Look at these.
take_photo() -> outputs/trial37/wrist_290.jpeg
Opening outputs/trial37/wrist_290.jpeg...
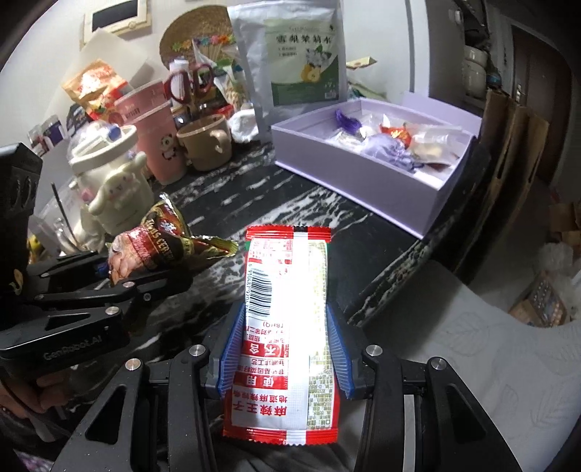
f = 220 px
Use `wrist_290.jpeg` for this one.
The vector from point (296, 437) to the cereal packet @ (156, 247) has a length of thirteen centimetres.
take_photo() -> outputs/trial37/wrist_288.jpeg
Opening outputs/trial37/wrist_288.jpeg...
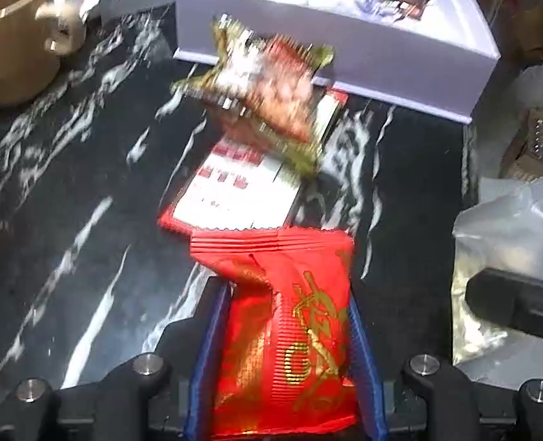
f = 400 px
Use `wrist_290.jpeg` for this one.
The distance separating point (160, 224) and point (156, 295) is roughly five centimetres.
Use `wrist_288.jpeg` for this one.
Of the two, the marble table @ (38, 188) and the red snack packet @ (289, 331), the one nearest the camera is the red snack packet.
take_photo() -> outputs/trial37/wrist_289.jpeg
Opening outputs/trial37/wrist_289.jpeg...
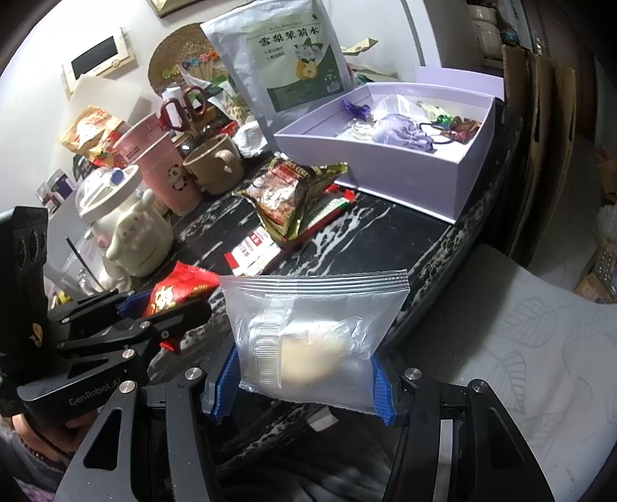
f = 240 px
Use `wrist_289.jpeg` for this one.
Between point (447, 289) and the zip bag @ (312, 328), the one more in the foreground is the zip bag @ (312, 328).
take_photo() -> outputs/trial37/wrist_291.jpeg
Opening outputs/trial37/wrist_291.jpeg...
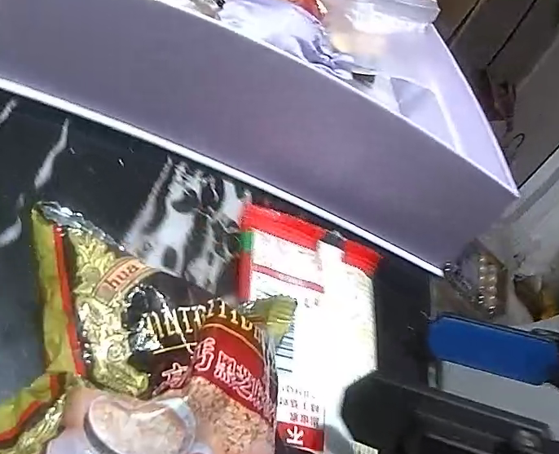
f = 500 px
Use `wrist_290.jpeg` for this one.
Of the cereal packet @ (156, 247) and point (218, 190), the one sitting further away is point (218, 190).
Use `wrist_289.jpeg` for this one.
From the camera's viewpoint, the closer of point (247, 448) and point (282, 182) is point (247, 448).
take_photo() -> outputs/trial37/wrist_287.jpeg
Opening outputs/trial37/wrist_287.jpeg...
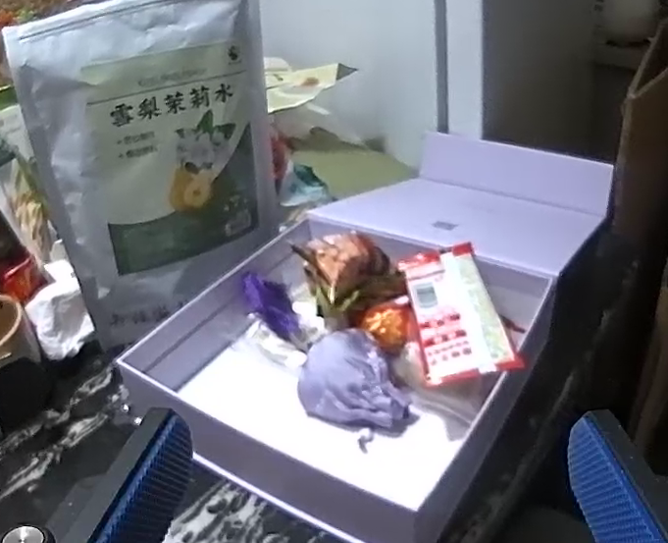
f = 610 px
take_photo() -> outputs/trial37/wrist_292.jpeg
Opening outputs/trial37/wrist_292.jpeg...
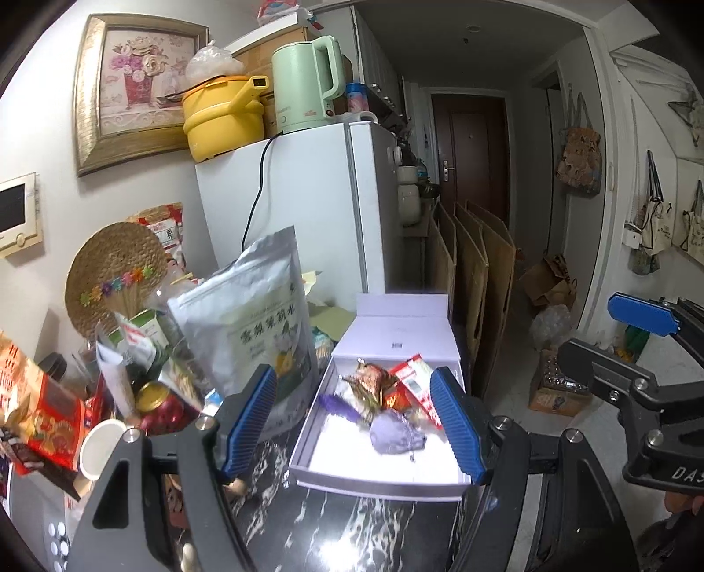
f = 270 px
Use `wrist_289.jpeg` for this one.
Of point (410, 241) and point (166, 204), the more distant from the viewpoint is point (166, 204).
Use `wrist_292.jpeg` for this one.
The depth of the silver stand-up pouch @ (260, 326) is thirty-three centimetres.
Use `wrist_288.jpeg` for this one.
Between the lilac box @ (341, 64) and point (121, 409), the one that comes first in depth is point (121, 409).
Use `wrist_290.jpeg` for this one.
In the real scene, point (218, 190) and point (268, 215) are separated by ten centimetres, point to point.
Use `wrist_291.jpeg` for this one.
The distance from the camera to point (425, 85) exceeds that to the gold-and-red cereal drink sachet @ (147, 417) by twenty-three centimetres.
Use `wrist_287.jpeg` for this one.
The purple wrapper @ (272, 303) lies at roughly forty-four centimetres from the camera.
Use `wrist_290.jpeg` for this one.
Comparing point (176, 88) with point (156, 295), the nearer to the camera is point (156, 295).
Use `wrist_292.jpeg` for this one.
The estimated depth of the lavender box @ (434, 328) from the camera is fifty-five centimetres.
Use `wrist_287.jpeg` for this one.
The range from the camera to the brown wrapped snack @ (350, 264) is forty-two centimetres.
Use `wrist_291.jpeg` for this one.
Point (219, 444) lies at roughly eight centimetres from the camera.
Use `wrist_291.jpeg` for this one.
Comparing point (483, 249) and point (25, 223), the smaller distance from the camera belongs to point (25, 223).
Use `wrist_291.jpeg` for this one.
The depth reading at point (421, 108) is thirty centimetres.
